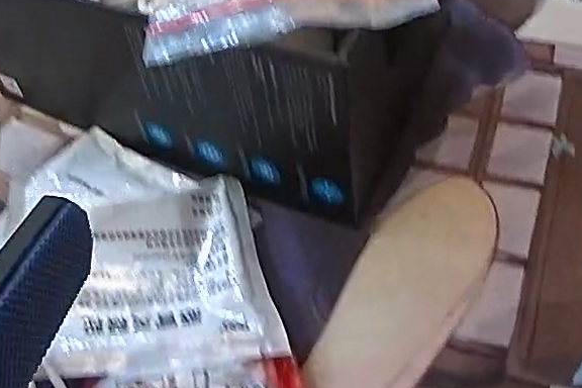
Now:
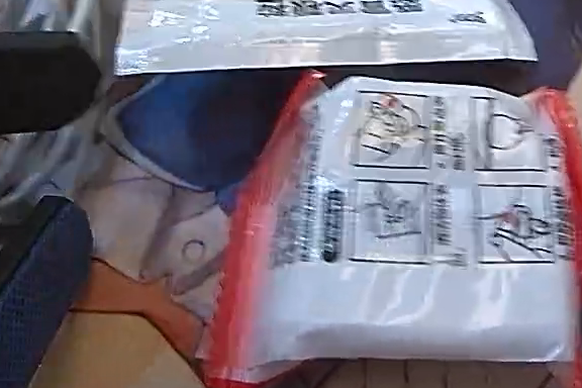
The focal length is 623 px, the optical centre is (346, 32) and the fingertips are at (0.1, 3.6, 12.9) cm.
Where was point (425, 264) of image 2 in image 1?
out of view
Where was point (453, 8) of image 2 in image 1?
[225, 317]
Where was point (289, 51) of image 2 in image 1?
[103, 363]
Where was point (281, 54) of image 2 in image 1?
[97, 366]
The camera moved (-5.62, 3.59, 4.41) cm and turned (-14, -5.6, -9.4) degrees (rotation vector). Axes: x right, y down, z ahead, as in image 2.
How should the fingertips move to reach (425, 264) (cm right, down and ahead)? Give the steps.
Same point in image 1: out of view, so can't triangulate
Depth by eye ≈ 8.9 cm
Right of the camera ≈ 1.2 cm
Down from the camera ≈ 3.5 cm
From the fingertips = (right, down, depth) − fingertips = (1.2, 3.5, 8.9) − (0.1, 3.6, 12.9) = (1.1, -0.1, -4.0) cm
Between the fingers? maybe
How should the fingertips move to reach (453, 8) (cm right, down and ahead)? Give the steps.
Same point in image 1: (225, 317)
Lens distortion: too large to triangulate
Depth by eye ≈ 13.1 cm
Right of the camera = (x − centre x) × depth / focal length = (453 − 346) × 13.1 / 623 = 2.2 cm
Down from the camera = (y − centre y) × depth / focal length = (8 − 32) × 13.1 / 623 = -0.5 cm
From the fingertips = (right, down, depth) − fingertips = (2.2, -0.5, 13.1) − (0.1, 3.6, 12.9) = (2.1, -4.1, 0.2) cm
Between the fingers? no
